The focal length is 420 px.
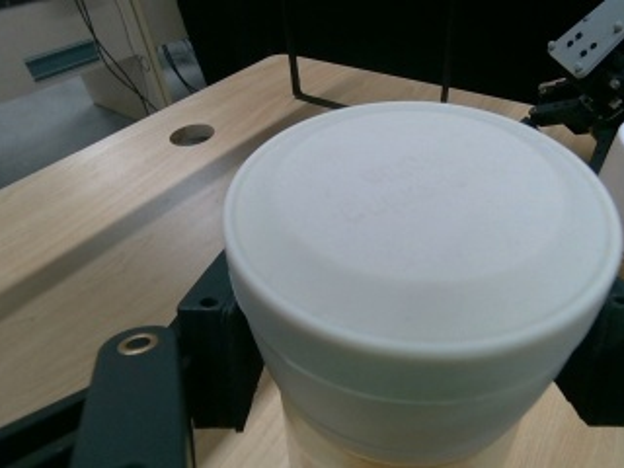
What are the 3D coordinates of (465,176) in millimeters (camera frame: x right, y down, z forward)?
(27, -10, 72)

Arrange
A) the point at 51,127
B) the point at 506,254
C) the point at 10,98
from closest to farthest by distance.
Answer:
the point at 506,254 < the point at 10,98 < the point at 51,127

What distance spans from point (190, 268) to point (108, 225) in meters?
0.097

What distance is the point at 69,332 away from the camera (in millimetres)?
290

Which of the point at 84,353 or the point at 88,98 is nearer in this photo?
the point at 84,353

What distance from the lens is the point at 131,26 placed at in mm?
1384

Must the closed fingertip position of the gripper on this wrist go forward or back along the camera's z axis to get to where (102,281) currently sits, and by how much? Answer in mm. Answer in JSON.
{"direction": "forward", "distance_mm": 208}

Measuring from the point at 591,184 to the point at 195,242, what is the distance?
0.308m

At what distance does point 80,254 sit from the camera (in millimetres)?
345

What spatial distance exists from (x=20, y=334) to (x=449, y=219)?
1.042ft

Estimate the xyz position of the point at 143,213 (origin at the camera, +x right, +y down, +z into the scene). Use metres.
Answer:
(-0.143, -0.017, 0.377)

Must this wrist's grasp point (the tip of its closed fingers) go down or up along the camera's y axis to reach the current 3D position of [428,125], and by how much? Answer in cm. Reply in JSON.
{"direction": "up", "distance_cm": 2.9}

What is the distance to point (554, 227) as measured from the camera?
62 millimetres

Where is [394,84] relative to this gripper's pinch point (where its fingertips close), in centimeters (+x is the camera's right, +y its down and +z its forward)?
(8.8, -20.2, 43.1)

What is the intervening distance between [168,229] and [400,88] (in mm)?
341

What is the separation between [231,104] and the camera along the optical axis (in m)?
0.520

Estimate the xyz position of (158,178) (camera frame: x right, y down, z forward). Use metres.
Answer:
(-0.143, -0.052, 0.413)

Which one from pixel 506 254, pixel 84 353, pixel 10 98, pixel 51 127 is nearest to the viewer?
pixel 506 254

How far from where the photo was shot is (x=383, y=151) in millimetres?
78

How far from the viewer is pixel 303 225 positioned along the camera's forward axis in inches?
2.62

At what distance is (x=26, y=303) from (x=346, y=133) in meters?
0.316

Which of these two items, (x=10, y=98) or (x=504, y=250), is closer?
(x=504, y=250)

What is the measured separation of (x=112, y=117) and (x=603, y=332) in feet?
6.555

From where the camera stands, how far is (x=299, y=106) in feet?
1.661

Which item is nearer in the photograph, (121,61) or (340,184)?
(340,184)

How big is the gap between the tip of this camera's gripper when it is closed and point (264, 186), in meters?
0.050

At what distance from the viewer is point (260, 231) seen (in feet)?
0.219
